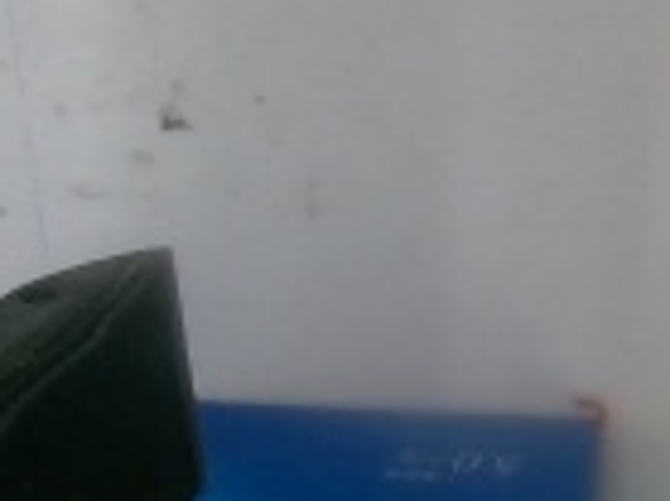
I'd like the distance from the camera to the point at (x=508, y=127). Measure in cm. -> It's about 27 cm away.
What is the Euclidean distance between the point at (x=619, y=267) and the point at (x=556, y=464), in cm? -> That's roughly 5 cm.
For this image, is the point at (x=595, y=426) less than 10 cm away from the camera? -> No
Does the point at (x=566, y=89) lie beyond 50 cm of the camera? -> No
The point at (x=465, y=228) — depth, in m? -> 0.28 m.
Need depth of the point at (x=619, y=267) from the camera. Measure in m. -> Maybe 0.27 m.
